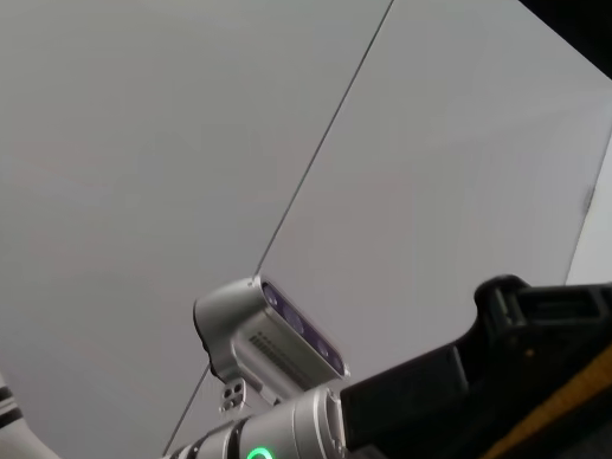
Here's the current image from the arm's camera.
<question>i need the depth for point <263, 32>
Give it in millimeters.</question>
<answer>about 800 millimeters</answer>
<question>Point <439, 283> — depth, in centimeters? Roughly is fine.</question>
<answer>about 85 centimeters</answer>
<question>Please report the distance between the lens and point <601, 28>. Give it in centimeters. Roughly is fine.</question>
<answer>about 238 centimeters</answer>
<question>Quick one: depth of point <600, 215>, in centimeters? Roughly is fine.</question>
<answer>about 97 centimeters</answer>
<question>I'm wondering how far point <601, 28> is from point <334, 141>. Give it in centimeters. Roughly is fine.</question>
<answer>about 193 centimeters</answer>
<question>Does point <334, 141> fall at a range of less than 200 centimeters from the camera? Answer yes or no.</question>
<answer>yes</answer>
